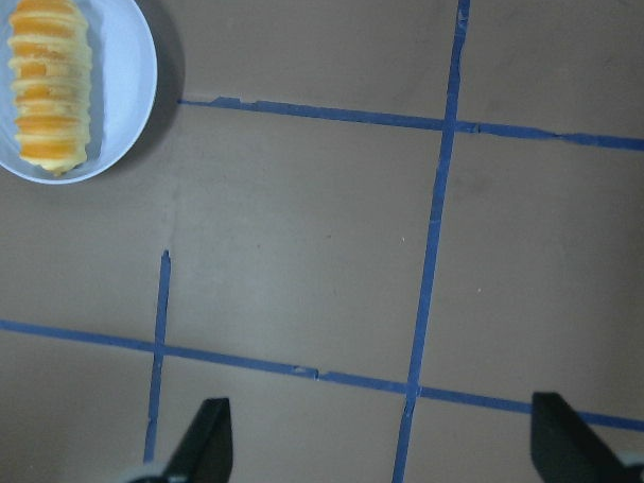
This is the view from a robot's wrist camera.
Input: Before grasping the plate at (119, 34), what lateral and vertical alignment move is needed in meters? Use signs: + is left and down.
Output: +0.22, -0.21
Input: pointing at the bread at (50, 63): required horizontal and vertical move
[meters] Count left and down as positive.
Output: +0.27, -0.18
Input: what depth is the plate at (119, 34) at
[meters]
Output: 0.45
Input: Say the depth of the bread at (50, 63). [meters]
Output: 0.42
